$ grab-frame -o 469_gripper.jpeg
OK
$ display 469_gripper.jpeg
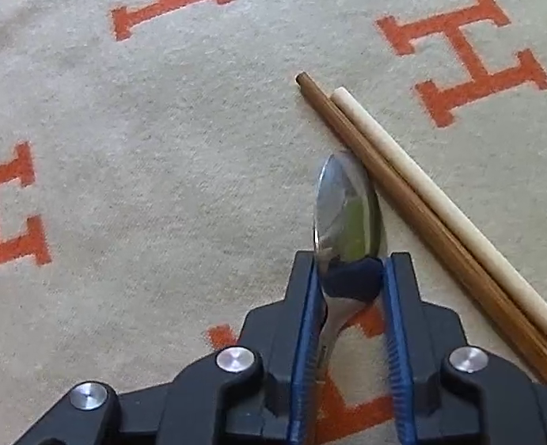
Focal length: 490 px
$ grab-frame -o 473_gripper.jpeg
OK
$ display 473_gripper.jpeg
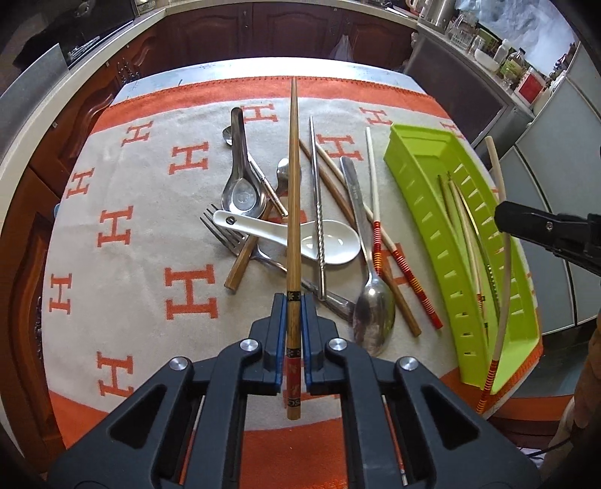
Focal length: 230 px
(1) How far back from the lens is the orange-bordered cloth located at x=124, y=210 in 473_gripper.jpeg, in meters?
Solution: 0.195 m
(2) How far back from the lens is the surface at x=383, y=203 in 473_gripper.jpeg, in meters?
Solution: 0.229 m
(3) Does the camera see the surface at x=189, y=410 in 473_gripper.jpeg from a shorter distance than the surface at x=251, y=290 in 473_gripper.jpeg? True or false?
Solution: True
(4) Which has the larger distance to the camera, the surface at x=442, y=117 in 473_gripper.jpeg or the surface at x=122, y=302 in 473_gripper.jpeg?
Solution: The surface at x=442, y=117 in 473_gripper.jpeg
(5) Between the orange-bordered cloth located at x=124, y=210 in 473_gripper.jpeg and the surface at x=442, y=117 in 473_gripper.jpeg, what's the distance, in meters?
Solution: 0.532 m
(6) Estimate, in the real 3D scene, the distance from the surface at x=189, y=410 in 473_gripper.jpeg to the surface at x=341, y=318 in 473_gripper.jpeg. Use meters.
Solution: 0.144 m
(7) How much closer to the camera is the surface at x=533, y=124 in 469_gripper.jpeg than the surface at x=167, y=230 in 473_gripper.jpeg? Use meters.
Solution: 0.057 m
